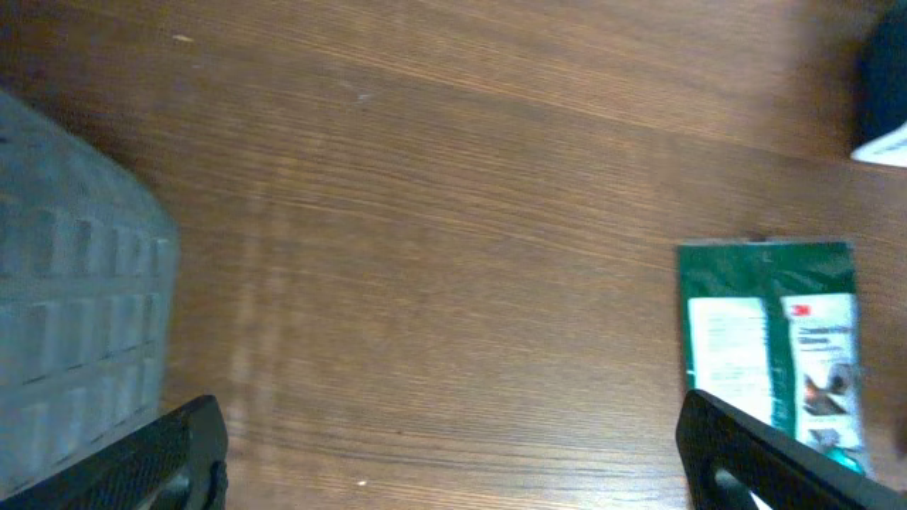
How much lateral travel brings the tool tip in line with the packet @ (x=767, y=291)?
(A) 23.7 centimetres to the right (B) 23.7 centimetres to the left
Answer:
A
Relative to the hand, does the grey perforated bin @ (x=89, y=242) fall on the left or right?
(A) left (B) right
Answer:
A
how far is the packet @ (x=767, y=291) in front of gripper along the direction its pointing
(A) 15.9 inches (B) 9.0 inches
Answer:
B
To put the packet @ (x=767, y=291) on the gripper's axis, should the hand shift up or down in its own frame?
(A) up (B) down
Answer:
B
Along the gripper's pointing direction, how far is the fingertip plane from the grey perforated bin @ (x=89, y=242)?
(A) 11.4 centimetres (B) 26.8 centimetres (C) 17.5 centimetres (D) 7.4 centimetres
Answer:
A
